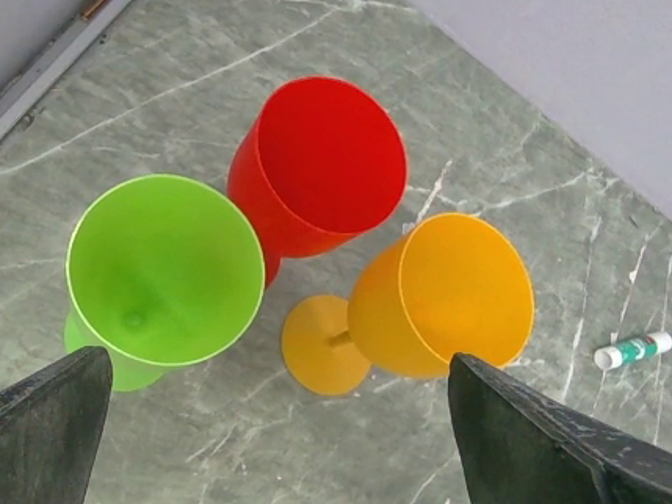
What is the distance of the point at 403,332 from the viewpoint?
302mm

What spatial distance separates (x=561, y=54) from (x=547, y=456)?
54.6 centimetres

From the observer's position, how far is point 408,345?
0.30m

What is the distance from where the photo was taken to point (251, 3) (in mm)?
513

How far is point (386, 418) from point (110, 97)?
310mm

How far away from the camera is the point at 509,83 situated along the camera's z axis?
0.62m

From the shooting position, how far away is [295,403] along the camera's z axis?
1.411 ft

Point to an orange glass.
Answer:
(442, 296)

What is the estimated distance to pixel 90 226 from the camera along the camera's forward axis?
25.0 cm

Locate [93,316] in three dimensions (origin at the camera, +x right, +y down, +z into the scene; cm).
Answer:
(-11.0, 2.9, 26.8)

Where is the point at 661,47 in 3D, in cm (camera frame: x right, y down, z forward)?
(26.3, -16.5, 52.7)

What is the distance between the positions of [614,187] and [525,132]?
4.51 inches

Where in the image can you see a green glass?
(163, 273)

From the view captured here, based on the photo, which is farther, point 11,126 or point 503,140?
point 503,140

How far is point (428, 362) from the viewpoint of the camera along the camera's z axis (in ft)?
0.98

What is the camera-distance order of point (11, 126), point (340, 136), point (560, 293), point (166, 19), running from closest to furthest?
point (340, 136)
point (11, 126)
point (166, 19)
point (560, 293)

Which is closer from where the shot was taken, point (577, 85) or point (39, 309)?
point (39, 309)

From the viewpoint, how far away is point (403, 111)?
550mm

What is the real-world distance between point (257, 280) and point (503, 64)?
1.413 feet

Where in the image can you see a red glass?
(318, 166)
